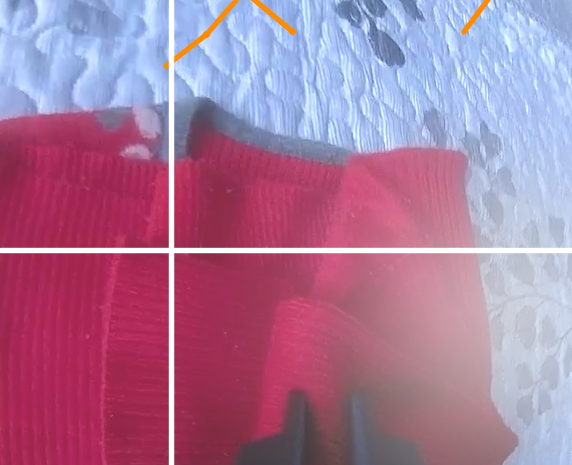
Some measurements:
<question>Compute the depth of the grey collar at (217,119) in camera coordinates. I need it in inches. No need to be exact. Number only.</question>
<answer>7</answer>
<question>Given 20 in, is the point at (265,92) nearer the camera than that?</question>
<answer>Yes</answer>
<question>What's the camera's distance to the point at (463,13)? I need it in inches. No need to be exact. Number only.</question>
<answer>12</answer>
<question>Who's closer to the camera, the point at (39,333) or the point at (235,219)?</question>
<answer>point at (39,333)</answer>
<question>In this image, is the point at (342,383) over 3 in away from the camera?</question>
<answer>Yes</answer>
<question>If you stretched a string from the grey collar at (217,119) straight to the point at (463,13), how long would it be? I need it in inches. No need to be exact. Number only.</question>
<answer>10</answer>
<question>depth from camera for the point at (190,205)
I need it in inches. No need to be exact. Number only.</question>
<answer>6</answer>
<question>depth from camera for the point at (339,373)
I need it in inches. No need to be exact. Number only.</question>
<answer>5</answer>
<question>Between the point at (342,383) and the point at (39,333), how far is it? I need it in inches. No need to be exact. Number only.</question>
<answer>4</answer>
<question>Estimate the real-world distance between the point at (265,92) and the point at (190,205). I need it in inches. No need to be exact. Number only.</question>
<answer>3</answer>
